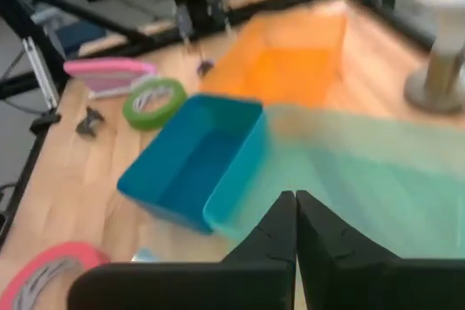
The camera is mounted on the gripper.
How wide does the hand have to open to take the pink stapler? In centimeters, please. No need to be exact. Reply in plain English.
Width-wise, the pink stapler comes in at 8 cm.
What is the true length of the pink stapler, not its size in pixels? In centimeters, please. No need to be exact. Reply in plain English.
Tip to tip, the pink stapler measures about 15 cm.
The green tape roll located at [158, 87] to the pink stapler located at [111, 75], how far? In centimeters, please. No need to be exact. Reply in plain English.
The vector from the green tape roll located at [158, 87] to the pink stapler located at [111, 75] has a length of 10 cm.
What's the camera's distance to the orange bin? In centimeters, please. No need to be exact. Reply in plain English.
The distance from the camera to the orange bin is 55 cm.
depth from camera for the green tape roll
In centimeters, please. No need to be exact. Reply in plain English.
The estimated depth of the green tape roll from the camera is 55 cm.
